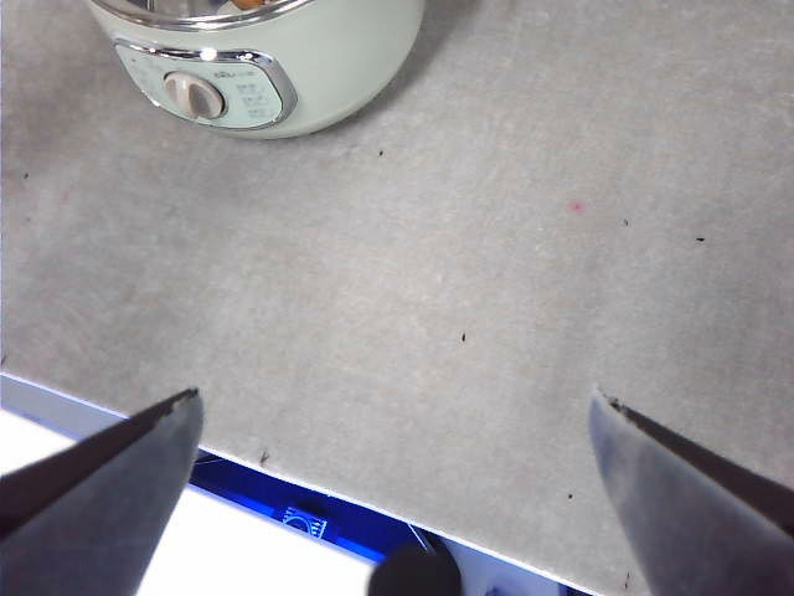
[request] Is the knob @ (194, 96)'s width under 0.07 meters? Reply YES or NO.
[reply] YES
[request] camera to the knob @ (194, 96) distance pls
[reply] 37.2 centimeters
